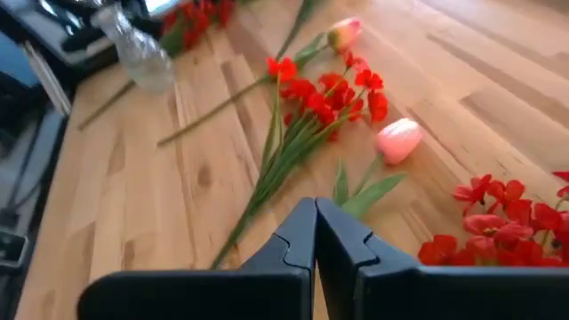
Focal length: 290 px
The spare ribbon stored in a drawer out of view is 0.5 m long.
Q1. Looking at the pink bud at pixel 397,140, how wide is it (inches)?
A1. 1.7 inches

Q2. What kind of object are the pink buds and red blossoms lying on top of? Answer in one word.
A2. Table

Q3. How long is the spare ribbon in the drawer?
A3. The spare ribbon is 0.5 m long.

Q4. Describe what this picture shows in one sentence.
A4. A dark gripper reaches over a light wooden surface where red flowers and pink tulip-like flowers with green stems are lying, with a clear glass-like vase near the far left corner.

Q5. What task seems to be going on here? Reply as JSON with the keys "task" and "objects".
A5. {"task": "picking up flowers, perhaps to arrange them in a vase", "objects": ["red flowers", "pink flowers", "clear vase"]}

